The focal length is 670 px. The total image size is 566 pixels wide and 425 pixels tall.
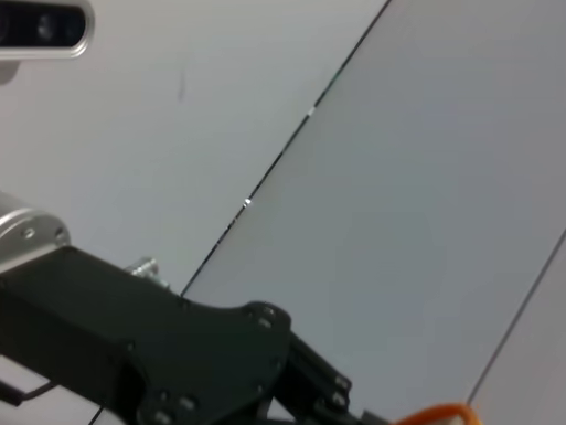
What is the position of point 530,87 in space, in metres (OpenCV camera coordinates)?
(0.262, -0.132, 0.716)

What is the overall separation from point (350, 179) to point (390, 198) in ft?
0.23

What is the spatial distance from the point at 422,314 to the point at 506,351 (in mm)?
91

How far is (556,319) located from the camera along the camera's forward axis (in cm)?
55.3

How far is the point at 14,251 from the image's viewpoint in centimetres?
22.5

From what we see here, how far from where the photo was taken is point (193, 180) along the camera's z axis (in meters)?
0.82

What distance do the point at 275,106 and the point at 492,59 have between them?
271 millimetres

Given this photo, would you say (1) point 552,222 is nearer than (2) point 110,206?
Yes

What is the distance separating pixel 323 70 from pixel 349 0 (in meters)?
0.10

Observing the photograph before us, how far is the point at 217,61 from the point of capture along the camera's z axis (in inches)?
31.70

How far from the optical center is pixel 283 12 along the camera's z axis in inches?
33.46

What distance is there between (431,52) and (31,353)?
72.6cm

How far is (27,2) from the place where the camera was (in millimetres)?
233

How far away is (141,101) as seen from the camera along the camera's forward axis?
2.478 feet

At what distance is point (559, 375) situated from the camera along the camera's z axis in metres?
0.53

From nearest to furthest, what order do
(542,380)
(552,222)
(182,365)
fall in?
(182,365)
(542,380)
(552,222)

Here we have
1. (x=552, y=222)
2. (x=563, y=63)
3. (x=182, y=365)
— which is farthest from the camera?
(x=563, y=63)

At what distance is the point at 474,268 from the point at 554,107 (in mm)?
194

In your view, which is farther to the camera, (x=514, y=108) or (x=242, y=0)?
(x=242, y=0)

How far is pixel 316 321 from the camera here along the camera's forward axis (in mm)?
694

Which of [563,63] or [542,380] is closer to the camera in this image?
[542,380]

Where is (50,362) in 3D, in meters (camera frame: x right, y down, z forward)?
(-0.073, 0.047, 0.210)

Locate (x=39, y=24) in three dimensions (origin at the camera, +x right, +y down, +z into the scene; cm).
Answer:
(-8.6, -6.6, 24.1)
